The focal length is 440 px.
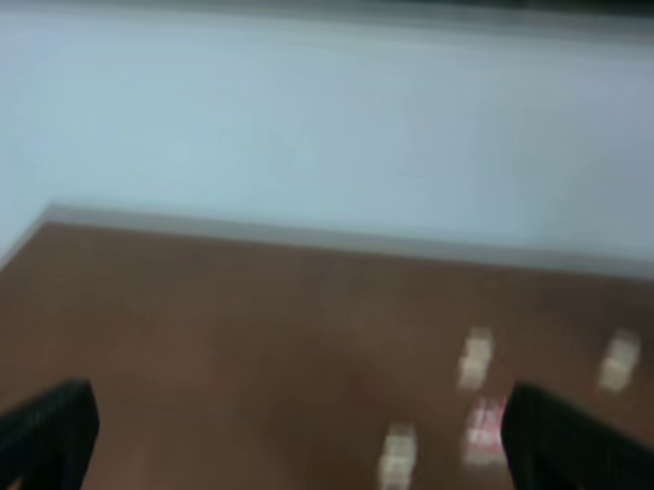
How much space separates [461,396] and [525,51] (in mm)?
499

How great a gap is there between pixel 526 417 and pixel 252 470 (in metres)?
0.495

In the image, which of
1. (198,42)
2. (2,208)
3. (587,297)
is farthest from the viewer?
(2,208)

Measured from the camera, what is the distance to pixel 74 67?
684mm

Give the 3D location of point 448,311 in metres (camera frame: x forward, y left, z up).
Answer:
(0.731, -0.196, -0.107)

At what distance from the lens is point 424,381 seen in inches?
24.51

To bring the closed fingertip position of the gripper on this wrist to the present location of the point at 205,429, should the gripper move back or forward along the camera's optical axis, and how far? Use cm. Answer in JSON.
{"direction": "forward", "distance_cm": 44.4}

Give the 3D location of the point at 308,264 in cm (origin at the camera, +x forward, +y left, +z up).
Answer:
(79.0, 3.4, -3.5)

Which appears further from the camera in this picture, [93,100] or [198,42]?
[93,100]

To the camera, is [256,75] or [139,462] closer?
[139,462]

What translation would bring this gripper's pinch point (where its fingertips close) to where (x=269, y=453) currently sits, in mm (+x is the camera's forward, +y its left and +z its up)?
(429, 62, -217)

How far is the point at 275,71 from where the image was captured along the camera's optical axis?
26.83 inches

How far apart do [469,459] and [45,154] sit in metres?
0.849

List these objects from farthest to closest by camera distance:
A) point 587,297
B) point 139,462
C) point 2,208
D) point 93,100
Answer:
point 2,208
point 587,297
point 93,100
point 139,462

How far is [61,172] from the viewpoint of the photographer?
804 millimetres

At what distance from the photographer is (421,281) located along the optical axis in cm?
78.0

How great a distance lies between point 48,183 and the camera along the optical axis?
0.818 metres

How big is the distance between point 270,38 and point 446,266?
486 millimetres

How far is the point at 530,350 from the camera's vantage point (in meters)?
0.683

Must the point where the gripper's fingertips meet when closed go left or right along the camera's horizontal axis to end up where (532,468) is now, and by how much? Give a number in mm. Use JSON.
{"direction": "right", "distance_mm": 47}

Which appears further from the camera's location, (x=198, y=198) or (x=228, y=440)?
(x=198, y=198)

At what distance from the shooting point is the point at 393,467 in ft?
1.632

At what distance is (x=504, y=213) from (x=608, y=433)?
803 millimetres

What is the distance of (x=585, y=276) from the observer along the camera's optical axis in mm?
827

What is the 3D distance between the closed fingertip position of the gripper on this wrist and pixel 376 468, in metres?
0.491

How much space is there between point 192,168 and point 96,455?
0.483 metres

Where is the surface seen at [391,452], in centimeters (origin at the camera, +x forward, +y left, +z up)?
(51.1, -7.3, -23.8)
